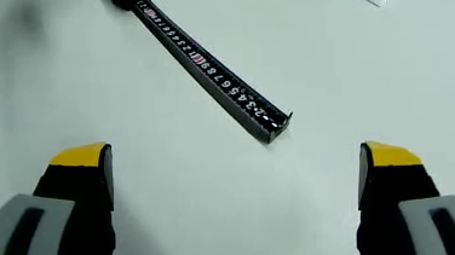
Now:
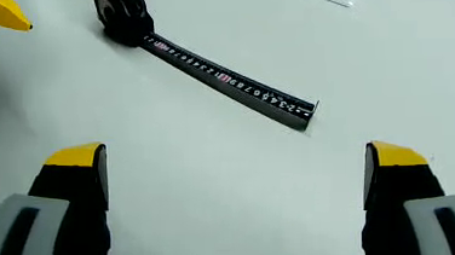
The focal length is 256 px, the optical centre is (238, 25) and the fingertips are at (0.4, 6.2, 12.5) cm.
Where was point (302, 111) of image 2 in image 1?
[270, 120]
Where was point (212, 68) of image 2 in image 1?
[190, 45]
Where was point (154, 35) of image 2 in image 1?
[148, 1]
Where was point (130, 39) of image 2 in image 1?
[125, 1]
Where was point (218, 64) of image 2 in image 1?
[197, 42]
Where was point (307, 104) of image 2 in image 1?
[280, 113]
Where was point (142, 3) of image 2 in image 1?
out of view
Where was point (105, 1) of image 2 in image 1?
out of view
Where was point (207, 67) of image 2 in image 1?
[185, 43]
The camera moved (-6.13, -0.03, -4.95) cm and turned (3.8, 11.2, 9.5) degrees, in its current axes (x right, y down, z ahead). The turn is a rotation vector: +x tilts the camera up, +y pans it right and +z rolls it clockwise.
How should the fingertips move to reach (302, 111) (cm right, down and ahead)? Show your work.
Match in image 1: (270, 120)
Lens distortion: small
Corrected for the turn = (270, 120) rotated by (-3.8, -11.2, -9.5) degrees = (237, 136)
Shift in x = 237 - 302 = -65 px
Pixels from centre = 237 - 238 = -1 px
Depth = (focal length * move right - pixels from centre * move ahead) / shift = (256 * (-6.13) - (-1) * (-4.95)) / (-65) = (-1569.28 - 4.95) / (-65) = -1574.23 / (-65) = 24.2 cm
Right of the camera ≈ 6.5 cm
Down from the camera ≈ 8.7 cm
Offset = (right, down, depth) - fingertips = (6.5, 8.7, 24.2) - (0.4, 6.2, 12.5) = (6.1, 2.5, 11.7) cm
Would closing now pinch that exact spot? no
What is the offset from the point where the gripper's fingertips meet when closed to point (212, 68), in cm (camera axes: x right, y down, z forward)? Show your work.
Match in image 1: (190, 45)
Lens distortion: small
Corrected for the turn = (190, 45) rotated by (-3.8, -11.2, -9.5) degrees = (141, 76)
Shift in x = 141 - 212 = -71 px
Pixels from centre = 141 - 238 = -97 px
Depth = (focal length * move right - pixels from centre * move ahead) / shift = (256 * (-6.13) - (-97) * (-4.95)) / (-71) = (-1569.28 - 480.15) / (-71) = -2049.43 / (-71) = 28.9 cm
Right of the camera = (x - centre x) * depth / focal length = (212 - 238) * 28.9 / 256 = -2.9 cm
Down from the camera = (y - centre y) * depth / focal length = (68 - 25) * 28.9 / 256 = 4.9 cm
Offset = (right, down, depth) - fingertips = (-2.9, 4.9, 28.9) - (0.4, 6.2, 12.5) = (-3.3, -1.3, 16.4) cm
Would closing now pinch that exact spot? no
